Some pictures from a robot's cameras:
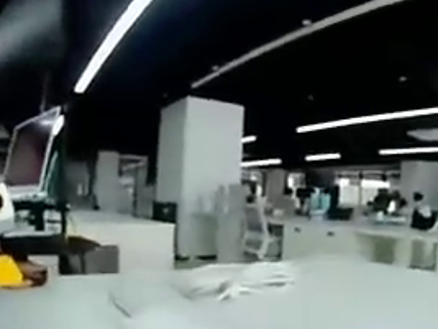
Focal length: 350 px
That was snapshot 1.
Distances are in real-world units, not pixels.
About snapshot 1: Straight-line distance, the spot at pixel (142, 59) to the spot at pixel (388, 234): 3.7 metres.
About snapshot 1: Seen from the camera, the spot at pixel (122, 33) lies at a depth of 3.2 metres.
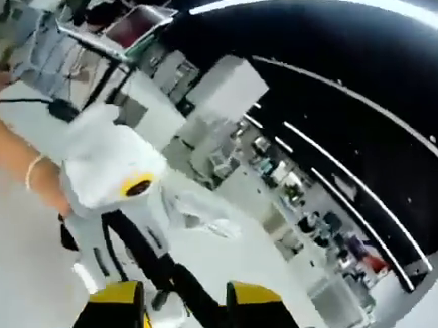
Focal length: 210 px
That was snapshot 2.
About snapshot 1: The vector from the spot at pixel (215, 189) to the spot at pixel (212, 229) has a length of 0.6 metres.
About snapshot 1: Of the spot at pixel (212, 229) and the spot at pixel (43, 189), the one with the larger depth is the spot at pixel (212, 229).
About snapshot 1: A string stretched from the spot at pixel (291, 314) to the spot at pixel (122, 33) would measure 3.3 metres.
